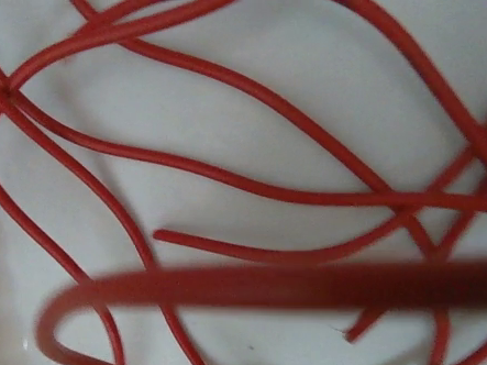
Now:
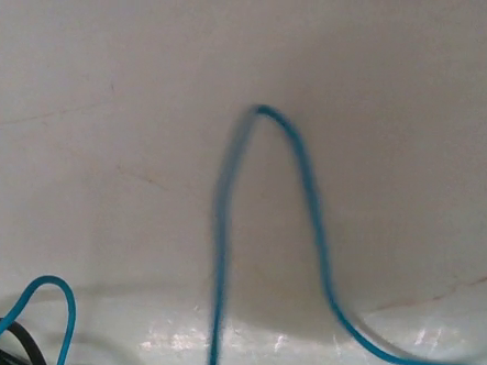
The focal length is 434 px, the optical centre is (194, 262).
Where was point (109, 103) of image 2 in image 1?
out of view
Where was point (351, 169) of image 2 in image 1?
out of view
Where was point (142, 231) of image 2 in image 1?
out of view
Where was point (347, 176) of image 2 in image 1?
out of view
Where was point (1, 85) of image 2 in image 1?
out of view
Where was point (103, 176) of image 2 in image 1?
out of view
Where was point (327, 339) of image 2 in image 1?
out of view
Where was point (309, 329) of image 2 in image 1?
out of view
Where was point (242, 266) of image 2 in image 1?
out of view
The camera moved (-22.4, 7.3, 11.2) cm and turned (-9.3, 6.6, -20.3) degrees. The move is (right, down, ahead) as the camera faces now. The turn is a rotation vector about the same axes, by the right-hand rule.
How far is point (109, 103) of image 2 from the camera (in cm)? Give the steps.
Same point in image 1: out of view, so can't triangulate
Depth ≈ 9.8 cm
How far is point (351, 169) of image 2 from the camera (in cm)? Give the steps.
Same point in image 1: out of view, so can't triangulate
Depth ≈ 8.9 cm
